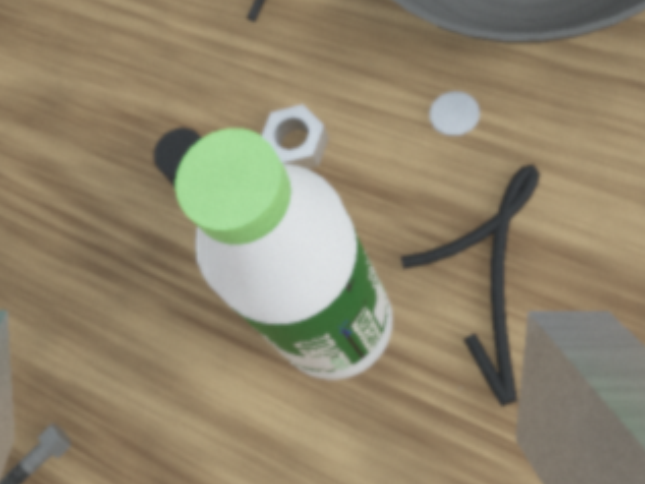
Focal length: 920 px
**Determine whether the bottle seen at (x=283, y=255) is located at a distance greater than 570 millimetres from the camera. True or false?**
False.

**At what distance from the camera does pixel (x=176, y=369) appear, in millimetres?**
402 millimetres.

**Is the coin seen at (x=454, y=114) less than 200 millimetres from the camera? True or false?**
False.

**When you look at this photo, can you tell me which of the two, pixel (x=80, y=92) or pixel (x=310, y=466), is positioned farther away from the camera that took it?**
Pixel (x=80, y=92).

